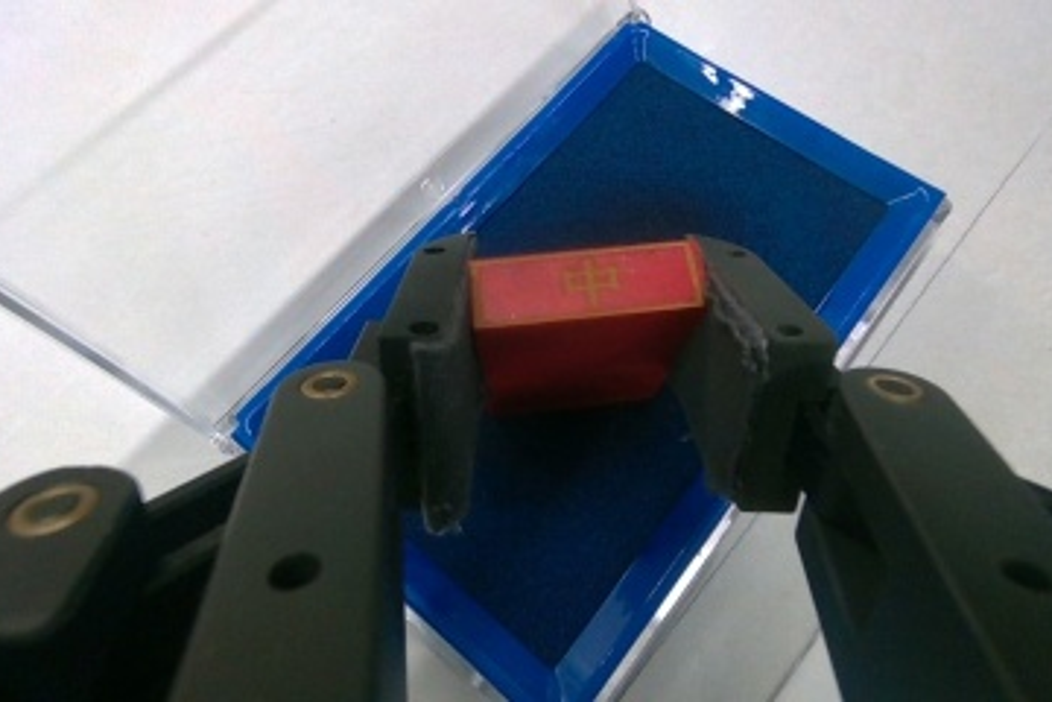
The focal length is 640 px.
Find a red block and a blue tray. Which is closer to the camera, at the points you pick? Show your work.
Red block: at (588, 314), depth ≈ 8.1 cm
Blue tray: at (661, 153), depth ≈ 14.2 cm
Comparison: 8.1 < 14.2
Closer: red block
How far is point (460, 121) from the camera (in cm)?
16.5
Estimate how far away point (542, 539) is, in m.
0.113
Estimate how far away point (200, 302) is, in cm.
14.9
